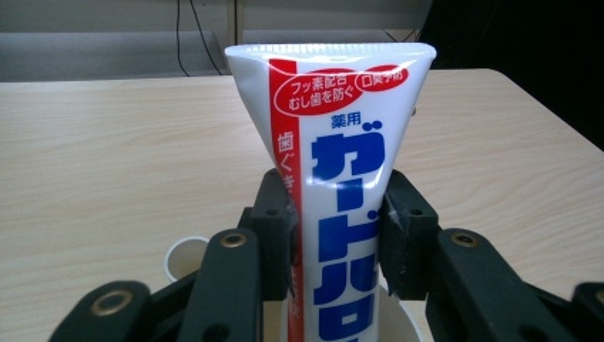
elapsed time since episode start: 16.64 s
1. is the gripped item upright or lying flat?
upright
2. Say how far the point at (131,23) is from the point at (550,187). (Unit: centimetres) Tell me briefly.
Looks like 136.5 cm.
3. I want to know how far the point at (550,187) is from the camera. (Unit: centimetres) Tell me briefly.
Looks like 34.5 cm.
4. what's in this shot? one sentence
A black two-fingered gripper is holding a white toothpaste tube with red and blue Japanese print above a light wood-look table.
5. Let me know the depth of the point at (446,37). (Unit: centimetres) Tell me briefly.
The point at (446,37) sits about 130.8 cm away.
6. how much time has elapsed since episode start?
16.64 s
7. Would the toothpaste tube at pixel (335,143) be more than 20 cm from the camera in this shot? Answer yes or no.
no
